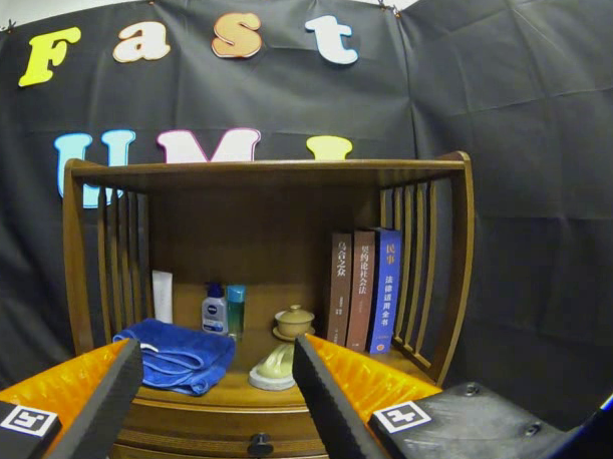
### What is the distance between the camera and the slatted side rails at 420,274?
572 mm.

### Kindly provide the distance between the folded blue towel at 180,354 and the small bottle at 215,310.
228 mm.

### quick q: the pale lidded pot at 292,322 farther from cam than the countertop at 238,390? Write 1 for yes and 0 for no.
1

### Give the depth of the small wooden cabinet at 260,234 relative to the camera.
729 mm.

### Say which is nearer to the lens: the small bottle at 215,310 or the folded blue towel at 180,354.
The folded blue towel.

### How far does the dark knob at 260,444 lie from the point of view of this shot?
391 mm.

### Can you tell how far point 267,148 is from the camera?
1113 mm.

